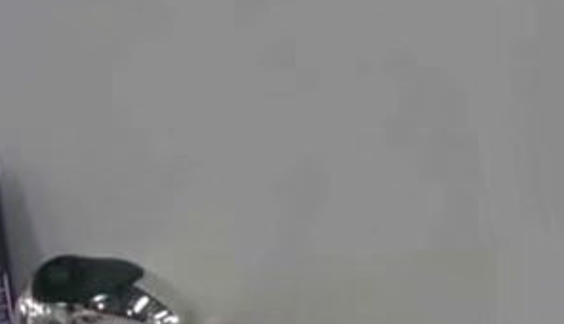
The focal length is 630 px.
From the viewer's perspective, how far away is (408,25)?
688mm

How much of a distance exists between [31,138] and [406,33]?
47.4cm

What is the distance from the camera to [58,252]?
2.651ft

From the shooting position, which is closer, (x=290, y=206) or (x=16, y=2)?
(x=290, y=206)

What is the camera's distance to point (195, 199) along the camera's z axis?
0.756 meters

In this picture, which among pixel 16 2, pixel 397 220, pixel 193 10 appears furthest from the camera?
pixel 16 2

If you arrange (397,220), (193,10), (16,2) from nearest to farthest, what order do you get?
1. (397,220)
2. (193,10)
3. (16,2)

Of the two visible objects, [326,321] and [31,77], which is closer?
[326,321]

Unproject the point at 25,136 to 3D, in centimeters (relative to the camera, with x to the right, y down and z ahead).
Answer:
(-31.2, -2.8, 82.4)

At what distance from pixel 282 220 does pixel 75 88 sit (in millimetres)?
302

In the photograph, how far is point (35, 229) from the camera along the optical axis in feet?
2.682

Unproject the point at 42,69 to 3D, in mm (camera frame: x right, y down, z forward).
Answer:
(-286, -108, 818)

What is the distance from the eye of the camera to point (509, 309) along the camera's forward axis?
64.6 centimetres

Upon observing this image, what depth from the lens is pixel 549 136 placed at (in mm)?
641

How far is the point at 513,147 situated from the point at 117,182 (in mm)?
465

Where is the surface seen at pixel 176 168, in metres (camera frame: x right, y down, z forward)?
(-0.122, 0.010, 0.764)

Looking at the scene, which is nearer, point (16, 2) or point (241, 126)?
point (241, 126)

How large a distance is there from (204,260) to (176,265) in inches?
1.47

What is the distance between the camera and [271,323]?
725mm

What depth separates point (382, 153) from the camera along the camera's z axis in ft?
2.274

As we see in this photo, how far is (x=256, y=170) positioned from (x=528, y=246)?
1.040 feet

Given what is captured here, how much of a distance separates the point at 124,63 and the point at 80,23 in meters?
0.074

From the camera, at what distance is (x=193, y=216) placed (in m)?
0.757
